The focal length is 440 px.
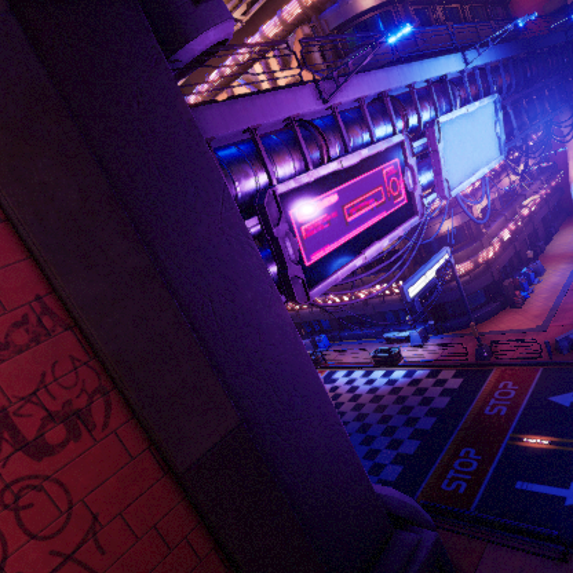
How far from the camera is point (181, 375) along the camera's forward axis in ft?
21.9

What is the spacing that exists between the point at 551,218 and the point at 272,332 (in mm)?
42090

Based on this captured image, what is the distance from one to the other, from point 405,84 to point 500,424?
15.3m

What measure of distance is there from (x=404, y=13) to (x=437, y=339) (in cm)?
2074

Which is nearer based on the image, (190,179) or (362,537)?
(190,179)

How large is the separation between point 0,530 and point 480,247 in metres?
29.2

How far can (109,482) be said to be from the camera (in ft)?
20.2

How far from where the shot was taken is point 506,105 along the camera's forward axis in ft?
81.1

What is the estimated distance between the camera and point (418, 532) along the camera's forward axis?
11.1 m

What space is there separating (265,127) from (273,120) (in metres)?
1.04

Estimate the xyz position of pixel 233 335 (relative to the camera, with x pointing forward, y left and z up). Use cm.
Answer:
(871, 98, -98)

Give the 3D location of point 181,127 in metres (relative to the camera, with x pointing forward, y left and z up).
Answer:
(8.71, 1.90, 2.93)

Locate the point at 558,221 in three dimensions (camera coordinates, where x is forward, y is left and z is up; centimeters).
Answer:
(4035, -2643, 630)

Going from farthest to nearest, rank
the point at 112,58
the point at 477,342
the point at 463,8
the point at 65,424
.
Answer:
1. the point at 463,8
2. the point at 477,342
3. the point at 112,58
4. the point at 65,424

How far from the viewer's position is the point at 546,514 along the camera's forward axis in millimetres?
14084

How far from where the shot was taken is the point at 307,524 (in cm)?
914

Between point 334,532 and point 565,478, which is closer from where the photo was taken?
point 334,532

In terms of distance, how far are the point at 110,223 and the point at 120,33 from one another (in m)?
3.96

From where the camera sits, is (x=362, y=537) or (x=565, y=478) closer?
(x=362, y=537)

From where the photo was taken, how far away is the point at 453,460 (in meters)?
18.7

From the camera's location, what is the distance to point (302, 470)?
30.4 feet

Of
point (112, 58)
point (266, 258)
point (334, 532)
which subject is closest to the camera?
point (112, 58)

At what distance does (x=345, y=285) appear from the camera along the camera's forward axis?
35237mm
